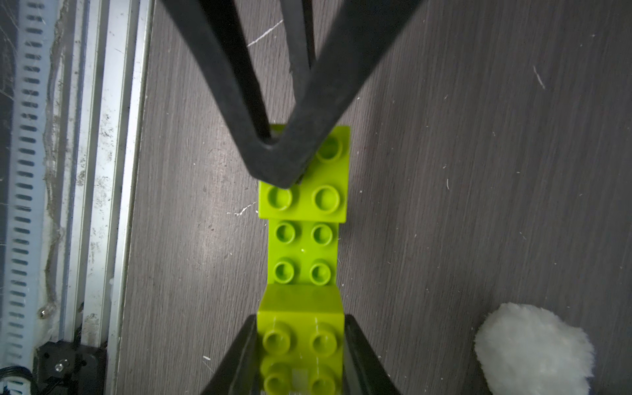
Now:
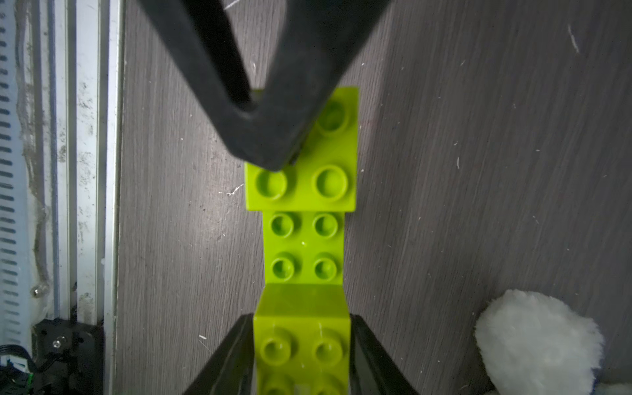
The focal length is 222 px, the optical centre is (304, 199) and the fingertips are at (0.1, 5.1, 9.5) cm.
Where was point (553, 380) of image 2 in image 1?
[550, 389]
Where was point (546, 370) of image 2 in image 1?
[543, 380]
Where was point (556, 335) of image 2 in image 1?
[549, 345]
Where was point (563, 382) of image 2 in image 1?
[559, 391]
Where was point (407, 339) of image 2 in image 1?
[410, 356]
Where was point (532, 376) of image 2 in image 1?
[530, 387]
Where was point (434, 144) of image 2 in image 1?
[425, 167]
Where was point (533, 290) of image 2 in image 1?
[526, 303]
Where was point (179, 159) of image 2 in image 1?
[191, 182]
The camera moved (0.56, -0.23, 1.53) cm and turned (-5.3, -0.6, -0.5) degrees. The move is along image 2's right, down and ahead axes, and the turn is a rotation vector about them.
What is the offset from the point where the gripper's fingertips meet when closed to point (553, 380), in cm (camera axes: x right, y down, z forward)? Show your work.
Match in image 1: (550, 389)
Lens distortion: small
Corrected for the turn = (550, 389) rotated by (5.3, 0.6, 0.5) degrees = (536, 360)
Parallax in y = 360 - 380 = -20 px
Pixels from centre = 360 - 199 = 161 px
Depth = (focal length * move down - pixels from centre * move ahead) / parallax = (222 * (-0.23) - 161 * 1.53) / (-20) = (-51.06 - 246.33) / (-20) = -297.39 / (-20) = 14.9 cm
Right of the camera ~ 16.8 cm
Down from the camera ~ 11.4 cm
From the fingertips = (right, down, depth) - fingertips = (16.8, 11.4, 14.9) - (0.1, 5.1, 9.5) = (16.7, 6.3, 5.4) cm
Would closing now pinch that exact spot? no
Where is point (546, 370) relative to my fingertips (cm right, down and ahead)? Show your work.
Match in image 1: (543, 380)
Lens distortion: small
Corrected for the turn = (543, 380) rotated by (5.3, 0.6, 0.5) degrees = (530, 352)
Parallax in y = 352 - 370 = -18 px
Pixels from centre = 352 - 199 = 153 px
Depth = (focal length * move down - pixels from centre * move ahead) / parallax = (222 * (-0.23) - 153 * 1.53) / (-18) = (-51.06 - 234.09) / (-18) = -285.15 / (-18) = 15.8 cm
Right of the camera ~ 17.3 cm
Down from the camera ~ 11.4 cm
From the fingertips = (right, down, depth) - fingertips = (17.3, 11.4, 15.8) - (0.1, 5.1, 9.5) = (17.2, 6.3, 6.3) cm
Would closing now pinch that exact spot? no
